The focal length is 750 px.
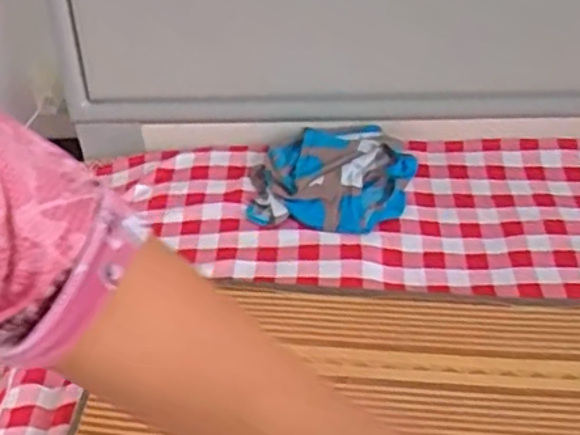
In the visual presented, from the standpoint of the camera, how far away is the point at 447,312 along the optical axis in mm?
786

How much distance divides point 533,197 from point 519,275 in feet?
0.453

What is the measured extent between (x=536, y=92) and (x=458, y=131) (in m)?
0.107

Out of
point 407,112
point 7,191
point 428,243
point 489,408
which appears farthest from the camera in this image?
point 407,112

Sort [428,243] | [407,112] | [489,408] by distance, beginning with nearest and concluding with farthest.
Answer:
1. [489,408]
2. [428,243]
3. [407,112]

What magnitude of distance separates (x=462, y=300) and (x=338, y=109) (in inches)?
11.92

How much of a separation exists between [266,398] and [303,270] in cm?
49.9

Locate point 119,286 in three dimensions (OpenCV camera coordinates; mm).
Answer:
(-75, 30, 328)

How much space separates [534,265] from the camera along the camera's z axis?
0.845m

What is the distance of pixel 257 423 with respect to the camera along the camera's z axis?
0.345 m

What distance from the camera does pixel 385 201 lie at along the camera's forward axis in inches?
35.77

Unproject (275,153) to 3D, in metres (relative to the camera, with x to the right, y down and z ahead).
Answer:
(-0.018, -0.081, 0.962)

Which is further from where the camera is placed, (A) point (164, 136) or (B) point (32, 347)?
(A) point (164, 136)

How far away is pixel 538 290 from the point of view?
81.8cm

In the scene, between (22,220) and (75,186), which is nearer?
(22,220)

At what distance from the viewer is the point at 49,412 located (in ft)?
2.476

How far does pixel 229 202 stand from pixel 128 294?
0.619 m

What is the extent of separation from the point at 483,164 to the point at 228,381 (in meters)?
0.695

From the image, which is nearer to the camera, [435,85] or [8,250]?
[8,250]

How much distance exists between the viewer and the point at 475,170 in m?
0.960

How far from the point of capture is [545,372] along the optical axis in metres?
0.735

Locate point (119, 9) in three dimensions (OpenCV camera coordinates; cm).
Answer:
(-31.1, -37.9, 136.5)

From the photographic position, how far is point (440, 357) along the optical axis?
750 mm
